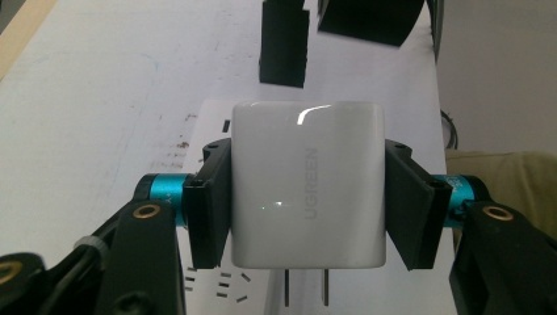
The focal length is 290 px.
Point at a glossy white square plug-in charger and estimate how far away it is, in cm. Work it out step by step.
Position in the image: (308, 146)
Edges: (308, 103), (308, 267)
Size in the image = 267 - 103 = 164 px
Physical size ≈ 4.4 cm
Distance from the camera = focal length * physical size / size in the image = 290 * 4.4 / 164 = 7.8 cm
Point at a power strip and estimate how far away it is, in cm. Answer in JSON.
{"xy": [229, 290], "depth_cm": 19.3}
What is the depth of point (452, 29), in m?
0.973
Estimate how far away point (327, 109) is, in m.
0.077
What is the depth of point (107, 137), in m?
0.294
